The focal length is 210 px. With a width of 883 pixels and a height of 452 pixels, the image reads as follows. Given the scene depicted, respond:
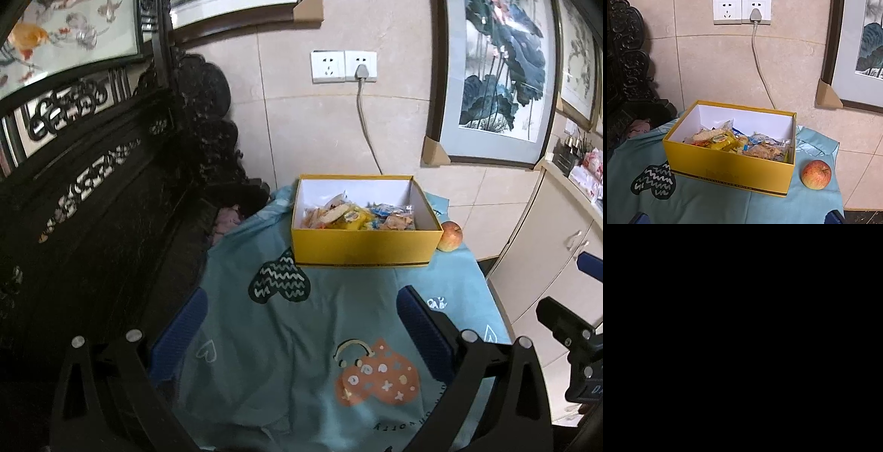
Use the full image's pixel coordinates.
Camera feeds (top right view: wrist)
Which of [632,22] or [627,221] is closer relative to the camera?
[627,221]

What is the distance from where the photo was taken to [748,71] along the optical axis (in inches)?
26.73

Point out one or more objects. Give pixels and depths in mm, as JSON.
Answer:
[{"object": "yellow box", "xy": [731, 170], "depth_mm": 478}, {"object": "teal tablecloth", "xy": [747, 220], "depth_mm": 430}, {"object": "red-yellow apple", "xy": [816, 174], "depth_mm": 482}, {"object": "plugged socket", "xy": [756, 12], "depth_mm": 562}]

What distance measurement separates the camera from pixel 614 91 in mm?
629

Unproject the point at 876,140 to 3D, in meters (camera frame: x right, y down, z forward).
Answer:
(0.538, 0.091, 0.731)

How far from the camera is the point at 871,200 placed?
3.008ft

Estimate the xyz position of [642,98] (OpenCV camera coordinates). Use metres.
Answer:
(-0.356, -0.059, 0.675)

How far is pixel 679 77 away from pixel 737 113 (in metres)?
0.249

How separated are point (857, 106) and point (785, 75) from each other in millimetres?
269

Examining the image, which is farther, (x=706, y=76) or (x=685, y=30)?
(x=706, y=76)

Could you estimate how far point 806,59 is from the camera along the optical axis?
2.069 feet

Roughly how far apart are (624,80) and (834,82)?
69.7 cm

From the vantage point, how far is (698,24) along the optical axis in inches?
24.15

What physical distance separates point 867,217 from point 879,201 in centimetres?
15.8

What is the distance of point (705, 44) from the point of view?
0.646 metres

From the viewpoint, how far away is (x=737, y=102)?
2.426 ft

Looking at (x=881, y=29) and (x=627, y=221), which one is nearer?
(x=627, y=221)

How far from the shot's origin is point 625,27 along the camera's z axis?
1.787 feet
